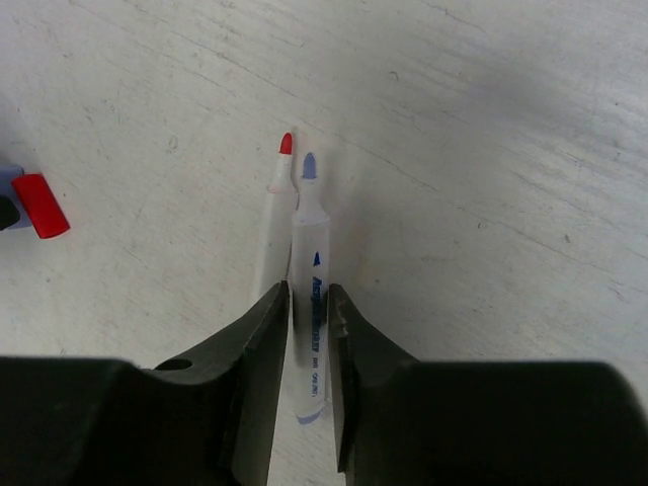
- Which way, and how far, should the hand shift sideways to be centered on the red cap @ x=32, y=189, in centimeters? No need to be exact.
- Just about 13 cm left.
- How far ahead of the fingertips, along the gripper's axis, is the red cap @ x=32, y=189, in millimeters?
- Approximately 57 mm.
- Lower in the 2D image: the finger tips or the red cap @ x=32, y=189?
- In the 2D image, the finger tips appear lower than the red cap @ x=32, y=189.
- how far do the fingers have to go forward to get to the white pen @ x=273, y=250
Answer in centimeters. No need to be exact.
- Something like 1 cm.
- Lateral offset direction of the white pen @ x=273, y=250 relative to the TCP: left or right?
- Left, no doubt.
